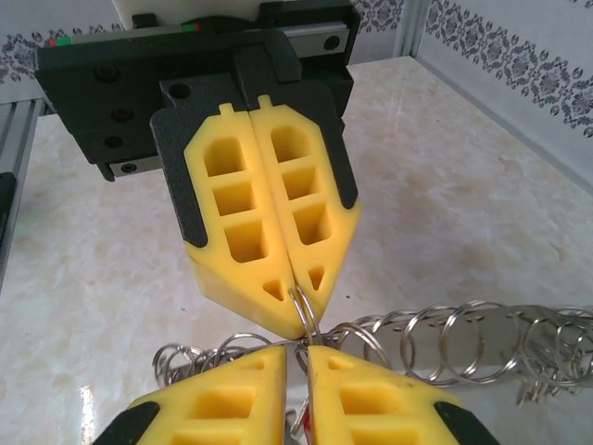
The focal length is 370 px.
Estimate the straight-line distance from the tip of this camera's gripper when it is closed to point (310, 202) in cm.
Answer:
4.3

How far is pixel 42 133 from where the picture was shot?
1.844 feet

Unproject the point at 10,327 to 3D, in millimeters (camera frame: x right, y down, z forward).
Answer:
(-275, 97, 347)

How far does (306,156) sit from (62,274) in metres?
0.38

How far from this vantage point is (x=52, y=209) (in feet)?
1.49

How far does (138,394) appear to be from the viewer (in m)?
0.31

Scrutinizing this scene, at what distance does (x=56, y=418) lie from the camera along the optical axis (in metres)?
0.29

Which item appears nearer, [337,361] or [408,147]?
[337,361]

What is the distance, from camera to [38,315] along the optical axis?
355 millimetres

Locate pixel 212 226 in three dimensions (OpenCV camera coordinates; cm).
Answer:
(-2.2, 0.0, 9.5)

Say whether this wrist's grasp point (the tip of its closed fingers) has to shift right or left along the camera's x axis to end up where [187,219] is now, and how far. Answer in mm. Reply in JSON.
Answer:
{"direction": "left", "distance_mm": 29}

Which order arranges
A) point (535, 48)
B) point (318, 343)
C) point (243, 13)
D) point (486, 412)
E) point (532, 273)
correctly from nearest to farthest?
point (318, 343)
point (243, 13)
point (486, 412)
point (532, 273)
point (535, 48)

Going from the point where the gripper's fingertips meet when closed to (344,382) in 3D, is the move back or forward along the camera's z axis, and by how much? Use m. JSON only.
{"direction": "back", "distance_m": 0.023}

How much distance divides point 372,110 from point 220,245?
0.57 metres

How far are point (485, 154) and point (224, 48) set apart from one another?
52.1 cm

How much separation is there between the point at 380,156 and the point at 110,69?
46.4cm

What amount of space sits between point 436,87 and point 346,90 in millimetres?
602

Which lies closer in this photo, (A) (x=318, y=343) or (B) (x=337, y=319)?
(A) (x=318, y=343)

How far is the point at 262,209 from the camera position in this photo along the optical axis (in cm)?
9.9

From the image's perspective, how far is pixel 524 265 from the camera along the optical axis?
0.40 metres

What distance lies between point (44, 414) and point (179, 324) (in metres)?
0.12

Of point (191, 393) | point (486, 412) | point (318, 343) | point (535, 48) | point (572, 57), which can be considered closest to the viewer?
point (191, 393)

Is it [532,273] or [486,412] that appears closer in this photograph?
[486,412]

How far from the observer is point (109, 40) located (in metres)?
0.10

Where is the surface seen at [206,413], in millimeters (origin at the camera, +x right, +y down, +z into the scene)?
(-18, 36, 70)

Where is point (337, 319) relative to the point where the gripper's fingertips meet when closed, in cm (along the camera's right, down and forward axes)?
(3.9, 5.5, 26.2)

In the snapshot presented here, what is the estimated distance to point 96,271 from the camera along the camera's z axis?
1.282 ft
